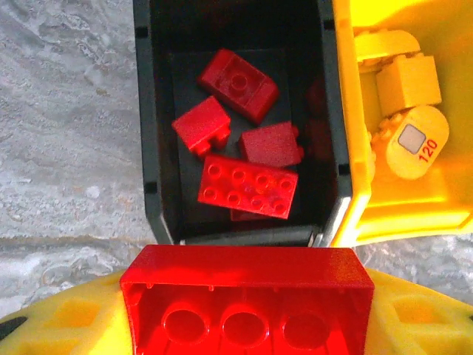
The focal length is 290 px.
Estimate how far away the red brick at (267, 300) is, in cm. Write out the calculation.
Physical size: about 6.3 cm
Endpoints: (124, 300), (372, 300)
Size in the image = 372 - 124 = 248 px
Depth = focal length * physical size / size in the image = 290 * 6.3 / 248 = 7.4 cm
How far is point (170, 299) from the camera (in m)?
0.08
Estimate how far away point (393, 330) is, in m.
0.06
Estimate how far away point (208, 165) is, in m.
0.19
